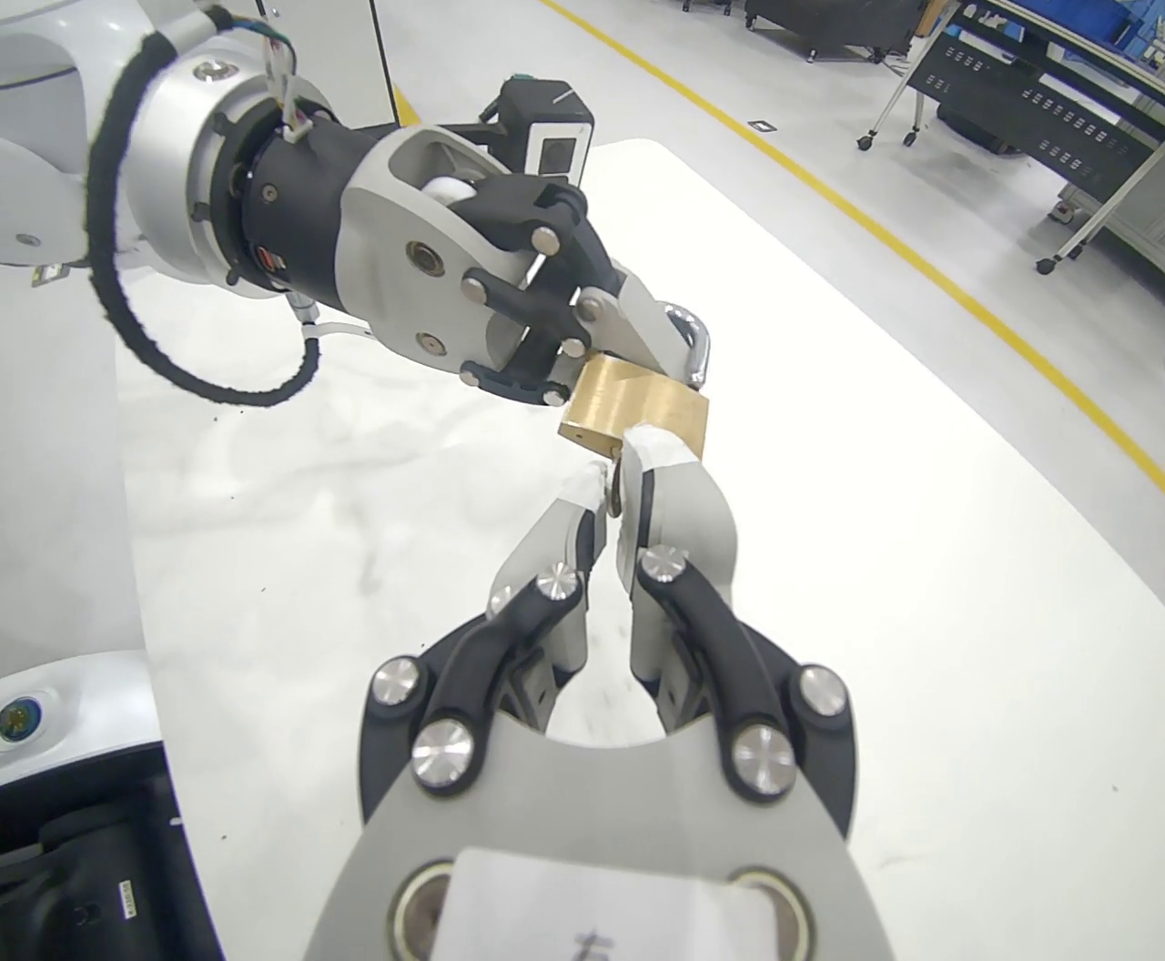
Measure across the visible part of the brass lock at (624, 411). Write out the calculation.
True span ≈ 4.5 cm
Opposite edges: (573, 394), (705, 440)
Span in the image = √((705 - 573)² + (440 - 394)²) = 140 px
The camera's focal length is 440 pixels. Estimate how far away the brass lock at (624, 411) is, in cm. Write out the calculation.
Distance = focal length × true span / span in the image = 440 × 4.5 / 140 = 14.1 cm
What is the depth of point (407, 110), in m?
2.090
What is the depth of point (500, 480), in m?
0.295
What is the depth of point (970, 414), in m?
0.354
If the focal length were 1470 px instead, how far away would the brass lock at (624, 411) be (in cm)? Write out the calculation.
Distance = focal length × true span / span in the image = 1470 × 4.5 / 140 = 47.2 cm
